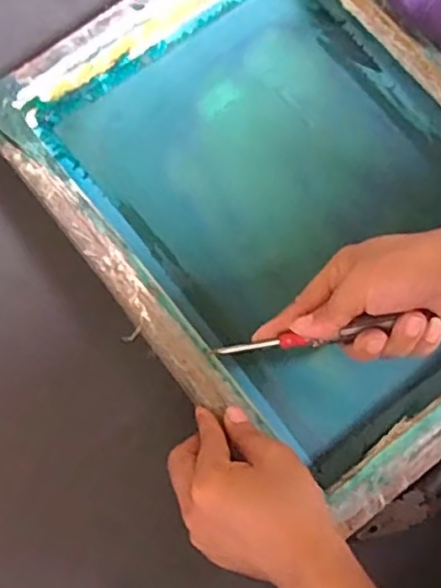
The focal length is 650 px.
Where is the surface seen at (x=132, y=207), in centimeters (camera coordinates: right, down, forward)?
(-7.6, -7.3, 56.2)

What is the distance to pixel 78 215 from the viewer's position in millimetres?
523

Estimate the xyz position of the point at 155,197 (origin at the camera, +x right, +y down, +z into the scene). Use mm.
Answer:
(-57, -83, 567)

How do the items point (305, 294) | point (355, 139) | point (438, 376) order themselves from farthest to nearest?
1. point (355, 139)
2. point (438, 376)
3. point (305, 294)

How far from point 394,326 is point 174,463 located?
0.595 ft

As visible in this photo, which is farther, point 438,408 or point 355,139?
point 355,139

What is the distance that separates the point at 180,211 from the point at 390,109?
0.208 m

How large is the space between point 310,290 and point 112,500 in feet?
0.741

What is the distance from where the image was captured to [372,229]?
1.858ft

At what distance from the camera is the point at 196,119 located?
586mm

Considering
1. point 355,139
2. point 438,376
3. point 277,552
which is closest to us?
point 277,552

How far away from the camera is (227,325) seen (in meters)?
0.538

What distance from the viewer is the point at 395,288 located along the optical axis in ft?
1.410

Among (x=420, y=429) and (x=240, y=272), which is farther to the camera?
(x=240, y=272)

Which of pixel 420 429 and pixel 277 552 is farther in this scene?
pixel 420 429

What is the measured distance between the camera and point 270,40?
60.5cm

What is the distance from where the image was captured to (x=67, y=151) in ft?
1.876

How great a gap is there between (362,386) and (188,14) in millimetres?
367

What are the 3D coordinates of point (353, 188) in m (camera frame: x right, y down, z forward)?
(0.117, -0.090, 0.577)

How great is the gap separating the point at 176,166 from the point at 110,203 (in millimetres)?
67

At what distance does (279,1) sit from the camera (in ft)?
2.040

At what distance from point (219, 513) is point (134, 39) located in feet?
1.337

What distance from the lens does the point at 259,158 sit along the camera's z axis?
1.906ft
